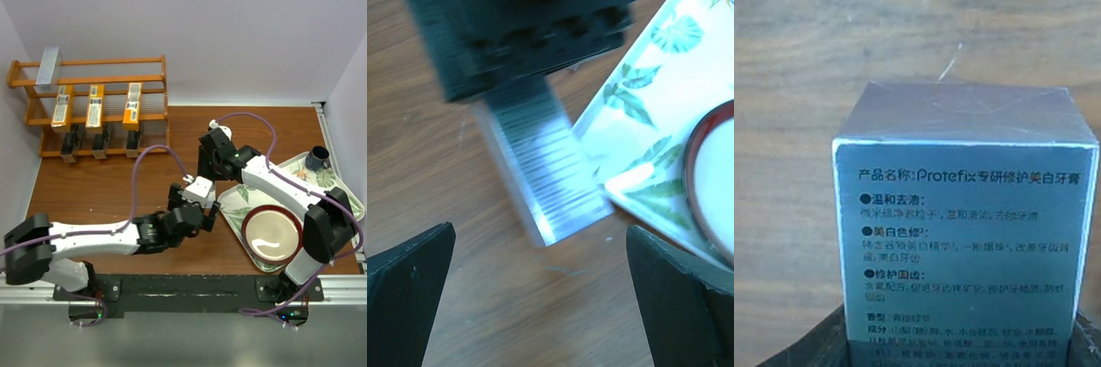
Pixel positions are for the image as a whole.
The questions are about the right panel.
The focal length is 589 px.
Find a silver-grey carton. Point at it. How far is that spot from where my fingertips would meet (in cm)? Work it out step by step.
Where the fingertips would meet: at (959, 309), depth ≈ 14.9 cm
Silver-grey carton: at (961, 207), depth ≈ 10.2 cm
Forward = object depth − fingertip depth = 10.2 − 14.9 = -4.7 cm
Right of the fingertips ≈ 0.1 cm
Down from the fingertips ≈ -2.3 cm
Distance = √(forward² + right² + down²) = √((-4.7)² + 0.1² + (-2.3)²) = 5.2 cm
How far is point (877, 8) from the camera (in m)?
0.251
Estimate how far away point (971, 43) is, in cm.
24.7
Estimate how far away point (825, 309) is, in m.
0.292
